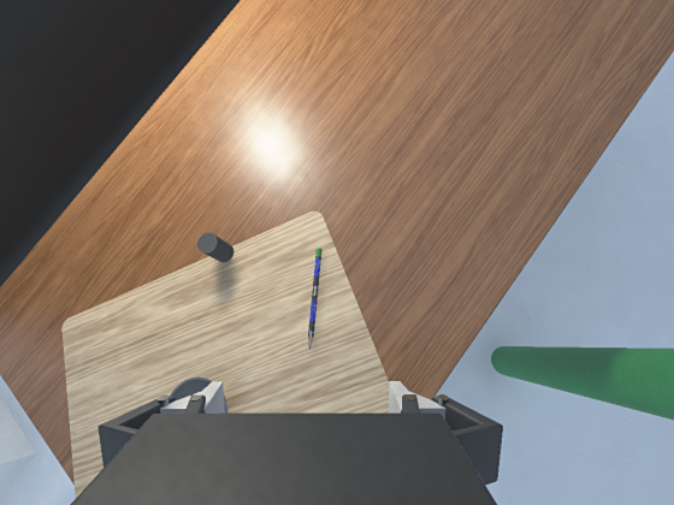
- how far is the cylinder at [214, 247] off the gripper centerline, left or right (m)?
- 0.148 metres to the left.
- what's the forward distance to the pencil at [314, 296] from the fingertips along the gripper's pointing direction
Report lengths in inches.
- 10.3 inches.
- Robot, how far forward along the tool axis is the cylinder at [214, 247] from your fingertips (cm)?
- 27.9 centimetres.
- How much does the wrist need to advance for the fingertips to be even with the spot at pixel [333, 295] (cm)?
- 26.6 centimetres.
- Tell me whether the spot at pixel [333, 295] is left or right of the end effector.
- Right.
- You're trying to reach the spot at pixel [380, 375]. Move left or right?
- Right.
